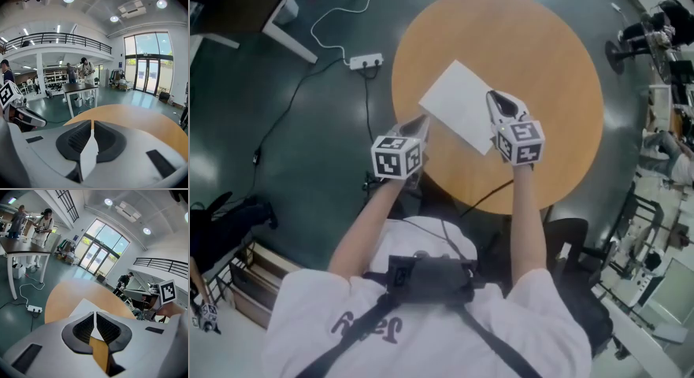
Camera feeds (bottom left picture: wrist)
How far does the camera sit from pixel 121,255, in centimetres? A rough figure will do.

388 cm.

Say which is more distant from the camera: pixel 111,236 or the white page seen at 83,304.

Pixel 111,236.

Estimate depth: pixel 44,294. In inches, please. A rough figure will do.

37 in.

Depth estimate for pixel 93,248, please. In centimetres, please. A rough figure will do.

399 cm.

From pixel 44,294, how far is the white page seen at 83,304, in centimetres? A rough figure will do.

116 cm.

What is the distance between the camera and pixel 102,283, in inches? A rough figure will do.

177 in.

